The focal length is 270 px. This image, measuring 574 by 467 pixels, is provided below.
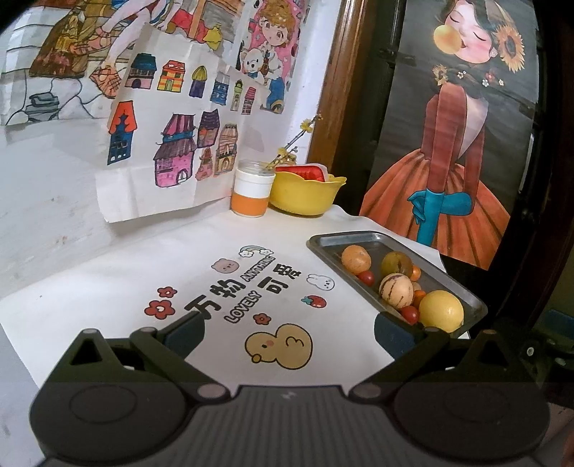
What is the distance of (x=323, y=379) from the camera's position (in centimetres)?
21.0

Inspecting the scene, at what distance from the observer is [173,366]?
67mm

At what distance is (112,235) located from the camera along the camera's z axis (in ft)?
0.978

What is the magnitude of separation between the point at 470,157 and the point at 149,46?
0.989m

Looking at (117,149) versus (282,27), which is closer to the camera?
(117,149)

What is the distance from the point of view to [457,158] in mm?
777

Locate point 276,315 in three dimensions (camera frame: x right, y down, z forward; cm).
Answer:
(-1.4, 7.1, 28.2)

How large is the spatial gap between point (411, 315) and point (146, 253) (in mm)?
358

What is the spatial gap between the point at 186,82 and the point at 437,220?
2.988ft

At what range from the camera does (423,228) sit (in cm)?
90.4

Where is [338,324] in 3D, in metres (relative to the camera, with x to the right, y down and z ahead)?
(0.055, 0.083, 0.288)

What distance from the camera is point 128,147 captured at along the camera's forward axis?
277mm

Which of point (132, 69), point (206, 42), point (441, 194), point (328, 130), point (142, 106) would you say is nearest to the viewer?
point (132, 69)

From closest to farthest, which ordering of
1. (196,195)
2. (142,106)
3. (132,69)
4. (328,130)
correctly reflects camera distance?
(132,69) → (142,106) → (196,195) → (328,130)

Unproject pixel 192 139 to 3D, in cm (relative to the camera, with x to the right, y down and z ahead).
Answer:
(-15.2, -17.3, 36.9)

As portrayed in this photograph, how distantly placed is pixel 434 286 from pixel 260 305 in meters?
0.315

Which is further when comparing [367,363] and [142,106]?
[142,106]

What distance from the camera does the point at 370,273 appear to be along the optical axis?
37.7 cm

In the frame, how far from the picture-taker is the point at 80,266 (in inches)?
9.90

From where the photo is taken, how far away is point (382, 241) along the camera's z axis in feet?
1.799

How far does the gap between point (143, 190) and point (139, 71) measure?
6.49 inches

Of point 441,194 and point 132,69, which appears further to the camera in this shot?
point 441,194

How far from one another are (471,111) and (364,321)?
2.967 ft
